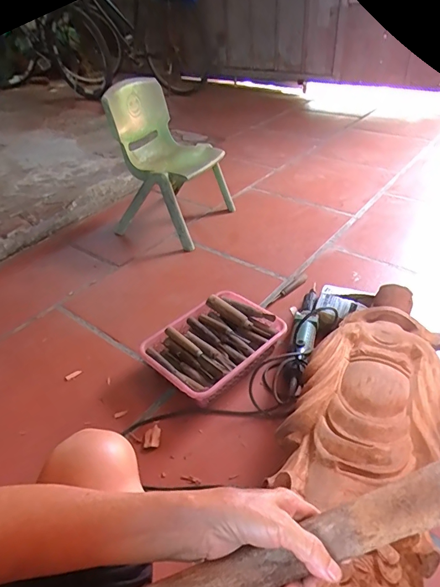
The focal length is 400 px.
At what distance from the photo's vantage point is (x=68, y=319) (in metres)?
1.175

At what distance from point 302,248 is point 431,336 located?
628mm

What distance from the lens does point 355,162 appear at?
202.5 cm

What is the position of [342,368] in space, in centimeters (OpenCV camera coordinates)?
(23.9, 14.7, 78.9)

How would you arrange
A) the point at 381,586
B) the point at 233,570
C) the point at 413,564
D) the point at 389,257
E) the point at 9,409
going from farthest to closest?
the point at 389,257, the point at 9,409, the point at 413,564, the point at 381,586, the point at 233,570

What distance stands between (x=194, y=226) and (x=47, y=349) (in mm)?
737

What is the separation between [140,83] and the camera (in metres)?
1.397

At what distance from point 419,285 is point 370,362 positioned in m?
0.591

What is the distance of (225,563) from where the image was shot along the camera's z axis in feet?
1.075

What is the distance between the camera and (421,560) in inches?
20.96

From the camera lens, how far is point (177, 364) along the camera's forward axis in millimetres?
974

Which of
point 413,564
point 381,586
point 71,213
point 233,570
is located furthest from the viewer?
point 71,213

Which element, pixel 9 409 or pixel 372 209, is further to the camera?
pixel 372 209

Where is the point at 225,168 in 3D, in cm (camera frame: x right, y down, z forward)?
(2.5, -60.3, 195.4)

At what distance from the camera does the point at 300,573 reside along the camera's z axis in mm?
333

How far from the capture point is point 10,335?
1.156m

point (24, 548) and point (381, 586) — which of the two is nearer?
point (24, 548)

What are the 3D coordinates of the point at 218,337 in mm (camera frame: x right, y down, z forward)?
(-5, 111, 1003)

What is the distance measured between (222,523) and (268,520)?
0.037 metres

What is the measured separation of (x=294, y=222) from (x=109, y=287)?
0.749m

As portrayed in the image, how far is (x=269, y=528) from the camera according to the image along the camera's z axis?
0.326 metres

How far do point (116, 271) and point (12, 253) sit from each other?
441 millimetres

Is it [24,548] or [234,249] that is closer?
[24,548]
